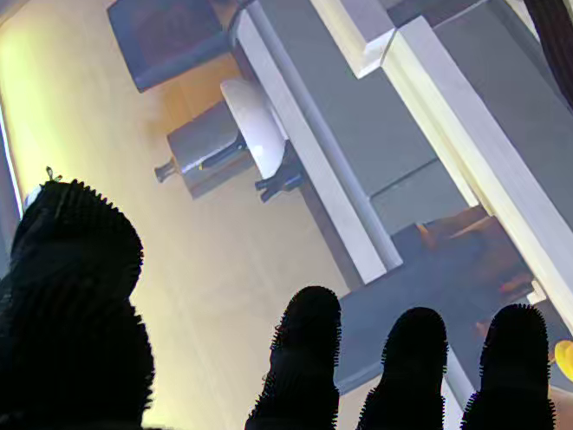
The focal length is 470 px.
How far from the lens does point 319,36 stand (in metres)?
0.584

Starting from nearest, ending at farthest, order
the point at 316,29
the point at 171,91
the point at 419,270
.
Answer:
the point at 419,270, the point at 316,29, the point at 171,91

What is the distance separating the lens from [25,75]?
0.773 meters

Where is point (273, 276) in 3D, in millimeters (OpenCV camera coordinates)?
(-11, 65, 507)

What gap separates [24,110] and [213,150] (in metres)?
0.325

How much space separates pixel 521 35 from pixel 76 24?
0.608 meters

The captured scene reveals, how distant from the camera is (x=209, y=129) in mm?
603

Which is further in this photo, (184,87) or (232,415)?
(184,87)

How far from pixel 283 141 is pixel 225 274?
0.162 m

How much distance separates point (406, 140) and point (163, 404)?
1.240ft

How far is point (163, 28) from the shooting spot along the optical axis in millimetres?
685

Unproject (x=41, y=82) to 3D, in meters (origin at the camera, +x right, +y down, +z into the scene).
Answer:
(-0.334, -0.181, 0.754)

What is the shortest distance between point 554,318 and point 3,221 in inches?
26.90

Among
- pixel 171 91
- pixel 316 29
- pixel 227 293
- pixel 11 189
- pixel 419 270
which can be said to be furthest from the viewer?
pixel 11 189

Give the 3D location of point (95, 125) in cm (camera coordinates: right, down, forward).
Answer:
(-24.0, -11.3, 68.1)

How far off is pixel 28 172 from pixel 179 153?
235 mm

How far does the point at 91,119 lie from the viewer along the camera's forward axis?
2.256 ft

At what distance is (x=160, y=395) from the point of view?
52.0cm

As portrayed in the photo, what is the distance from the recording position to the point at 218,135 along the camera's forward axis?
595mm

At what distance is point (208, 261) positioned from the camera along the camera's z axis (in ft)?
1.790

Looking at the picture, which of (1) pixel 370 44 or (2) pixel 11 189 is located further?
(2) pixel 11 189

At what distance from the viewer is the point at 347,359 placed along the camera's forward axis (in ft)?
1.469

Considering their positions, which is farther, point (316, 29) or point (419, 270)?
point (316, 29)
